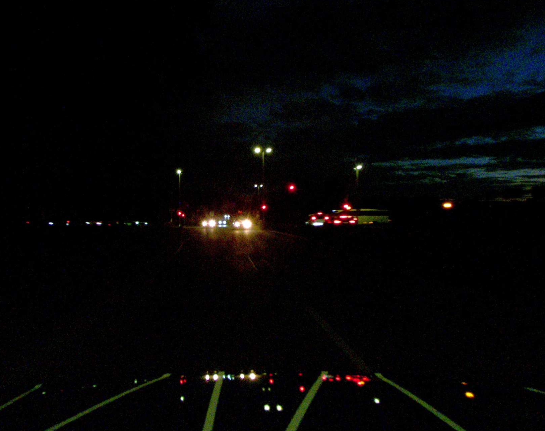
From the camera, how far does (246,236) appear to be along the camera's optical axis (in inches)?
859

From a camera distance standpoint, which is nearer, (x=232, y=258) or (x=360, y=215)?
(x=232, y=258)

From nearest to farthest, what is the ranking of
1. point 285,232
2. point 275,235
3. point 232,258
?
1. point 232,258
2. point 275,235
3. point 285,232

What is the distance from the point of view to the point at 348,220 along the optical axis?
28.9m

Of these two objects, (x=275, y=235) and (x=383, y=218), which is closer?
(x=275, y=235)

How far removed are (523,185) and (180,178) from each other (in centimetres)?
7543

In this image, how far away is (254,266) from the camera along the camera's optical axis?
31.6 ft

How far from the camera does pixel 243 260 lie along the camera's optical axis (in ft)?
35.7

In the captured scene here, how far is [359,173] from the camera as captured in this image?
62.1 metres

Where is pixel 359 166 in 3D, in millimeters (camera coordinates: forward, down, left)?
(62107, -9309, -16230)

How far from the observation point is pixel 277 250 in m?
13.5

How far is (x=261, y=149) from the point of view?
44315 millimetres

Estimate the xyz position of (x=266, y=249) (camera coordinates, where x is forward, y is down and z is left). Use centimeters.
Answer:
(1399, 154, 32)

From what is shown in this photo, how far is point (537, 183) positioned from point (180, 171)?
246ft

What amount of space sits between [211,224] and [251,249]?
31.1 m

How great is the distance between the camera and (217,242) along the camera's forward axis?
18590 mm

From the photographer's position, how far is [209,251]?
1414 centimetres

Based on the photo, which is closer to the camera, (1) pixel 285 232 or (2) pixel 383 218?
(1) pixel 285 232

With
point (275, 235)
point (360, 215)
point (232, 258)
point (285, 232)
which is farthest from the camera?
point (360, 215)

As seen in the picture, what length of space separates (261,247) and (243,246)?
1114mm

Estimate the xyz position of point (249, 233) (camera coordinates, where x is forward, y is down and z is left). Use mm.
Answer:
(24330, 1492, 1906)

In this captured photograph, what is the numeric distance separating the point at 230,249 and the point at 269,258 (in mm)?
4166

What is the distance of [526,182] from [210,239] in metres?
80.3
